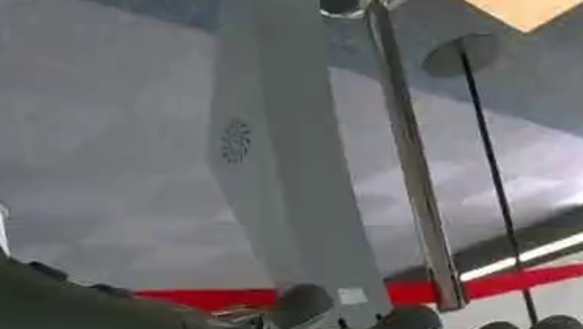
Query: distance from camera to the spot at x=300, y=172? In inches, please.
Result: The spot at x=300, y=172 lies at roughly 52.9 in from the camera.
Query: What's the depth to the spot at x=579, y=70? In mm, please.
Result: The z-distance from the camera to the spot at x=579, y=70 is 2671 mm.
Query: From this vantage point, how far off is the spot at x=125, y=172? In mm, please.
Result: The spot at x=125, y=172 appears at a camera distance of 2697 mm.
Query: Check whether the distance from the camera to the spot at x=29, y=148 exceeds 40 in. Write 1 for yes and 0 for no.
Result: 1
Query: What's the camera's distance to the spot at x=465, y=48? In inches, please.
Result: Measured from the camera, the spot at x=465, y=48 is 92.1 in away.
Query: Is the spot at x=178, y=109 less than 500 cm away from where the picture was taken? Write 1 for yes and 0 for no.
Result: 1
